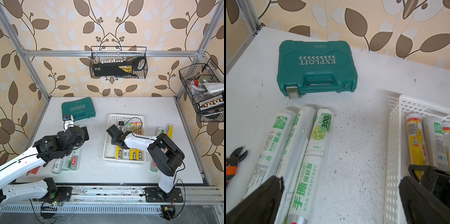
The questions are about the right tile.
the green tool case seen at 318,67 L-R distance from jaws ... 73 millimetres to the left
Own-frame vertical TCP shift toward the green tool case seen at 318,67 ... Up
